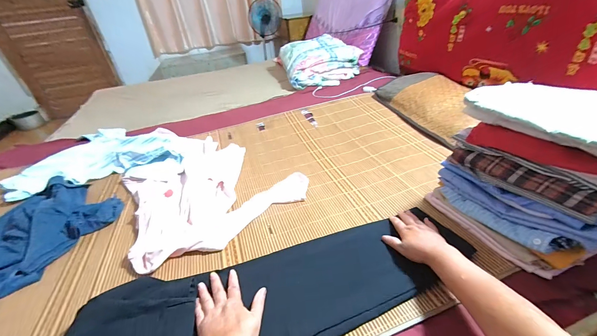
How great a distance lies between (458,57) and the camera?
1.118m

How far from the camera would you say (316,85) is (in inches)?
57.35

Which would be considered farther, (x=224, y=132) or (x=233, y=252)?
(x=224, y=132)

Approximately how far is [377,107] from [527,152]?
0.752 meters

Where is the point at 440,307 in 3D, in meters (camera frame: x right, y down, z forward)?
(0.250, 0.244, 0.454)

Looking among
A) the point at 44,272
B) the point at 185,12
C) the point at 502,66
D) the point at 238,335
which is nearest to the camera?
the point at 238,335

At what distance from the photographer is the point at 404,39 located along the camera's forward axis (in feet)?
4.555

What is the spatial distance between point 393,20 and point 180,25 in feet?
6.358

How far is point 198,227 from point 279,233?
20.4 centimetres

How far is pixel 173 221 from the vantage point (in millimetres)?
675

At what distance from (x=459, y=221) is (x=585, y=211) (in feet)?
0.678

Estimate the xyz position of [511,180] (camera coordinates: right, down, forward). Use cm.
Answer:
(41.4, 2.4, 50.2)

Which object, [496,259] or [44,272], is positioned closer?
[496,259]

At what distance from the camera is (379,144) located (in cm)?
95.8

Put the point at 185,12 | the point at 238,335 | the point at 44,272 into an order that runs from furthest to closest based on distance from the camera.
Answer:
the point at 185,12
the point at 44,272
the point at 238,335

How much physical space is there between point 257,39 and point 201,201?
2.377 m

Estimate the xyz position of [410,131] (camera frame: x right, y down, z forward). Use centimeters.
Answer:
(43.3, -14.3, 100.4)

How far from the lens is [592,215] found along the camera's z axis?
417 mm

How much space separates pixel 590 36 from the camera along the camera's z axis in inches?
28.83

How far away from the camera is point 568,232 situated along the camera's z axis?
17.52 inches

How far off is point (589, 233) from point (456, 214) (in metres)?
0.209

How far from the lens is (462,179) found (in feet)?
1.962

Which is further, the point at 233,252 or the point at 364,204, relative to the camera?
the point at 364,204
